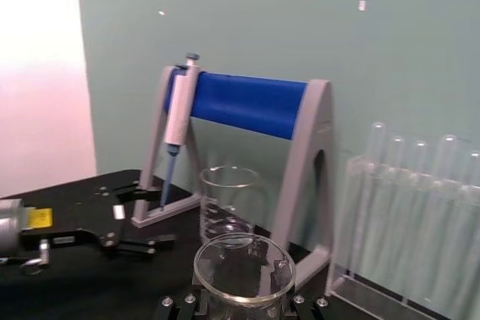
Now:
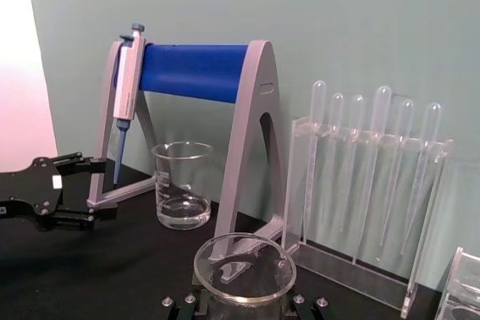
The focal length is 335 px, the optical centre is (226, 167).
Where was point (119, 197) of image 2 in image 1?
[163, 216]
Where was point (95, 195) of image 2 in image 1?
[140, 213]
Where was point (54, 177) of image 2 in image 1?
[115, 207]
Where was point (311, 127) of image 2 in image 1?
[367, 166]
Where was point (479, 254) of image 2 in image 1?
out of view
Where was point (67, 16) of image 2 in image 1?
[116, 34]
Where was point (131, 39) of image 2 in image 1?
[186, 68]
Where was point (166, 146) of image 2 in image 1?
[212, 170]
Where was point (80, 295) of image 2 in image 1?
[133, 319]
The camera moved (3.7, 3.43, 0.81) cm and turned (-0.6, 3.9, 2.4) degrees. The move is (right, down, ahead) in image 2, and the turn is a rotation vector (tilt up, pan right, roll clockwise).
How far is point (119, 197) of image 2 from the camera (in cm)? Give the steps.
Match in image 1: (163, 216)
Lens distortion: small
Corrected for the turn = (163, 216) rotated by (0.6, -3.9, -2.4) degrees = (141, 216)
Shift in x = 141 - 119 = 22 px
Pixels from centre = 141 - 226 = -85 px
Depth = (focal length * move right - pixels from centre * move ahead) / shift = (335 * 3.7 - (-85) * 0.81) / 22 = (1239.5 - (-68.85)) / 22 = 1308.35 / 22 = 59.5 cm
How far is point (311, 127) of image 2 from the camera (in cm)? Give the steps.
Match in image 1: (367, 166)
Lens distortion: small
Corrected for the turn = (367, 166) rotated by (0.6, -3.9, -2.4) degrees = (341, 157)
Shift in x = 341 - 311 = 30 px
Pixels from centre = 341 - 226 = 115 px
Depth = (focal length * move right - pixels from centre * move ahead) / shift = (335 * 3.7 - 115 * 0.81) / 30 = (1239.5 - 93.15) / 30 = 1146.35 / 30 = 38.2 cm
